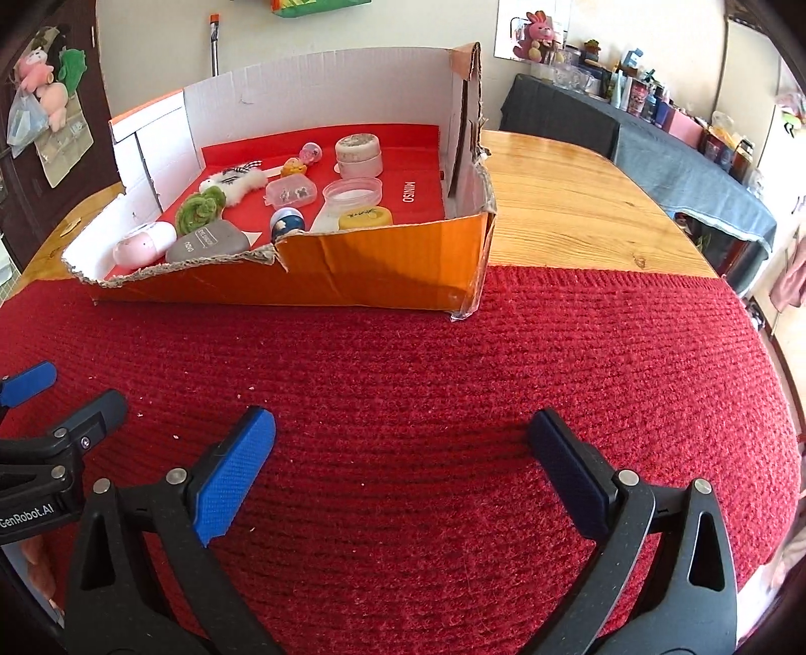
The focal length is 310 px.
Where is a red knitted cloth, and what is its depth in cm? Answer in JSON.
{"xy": [453, 382], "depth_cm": 12.1}
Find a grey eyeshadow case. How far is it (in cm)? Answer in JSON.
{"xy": [209, 242], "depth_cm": 14.4}
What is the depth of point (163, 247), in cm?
15.7
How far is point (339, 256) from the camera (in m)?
0.10
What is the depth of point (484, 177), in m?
0.12
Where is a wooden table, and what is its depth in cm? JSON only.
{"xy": [563, 201], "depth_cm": 23.3}
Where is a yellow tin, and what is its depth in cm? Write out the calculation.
Pixel: (364, 217)
Edge pixels: (338, 221), (391, 214)
Apparent size = sqrt((391 - 338)**2 + (221 - 214)**2) = 53 px
True size ~ 2.9 cm
Depth = focal length * true size / apparent size = 310 * 2.9 / 53 = 17.0 cm
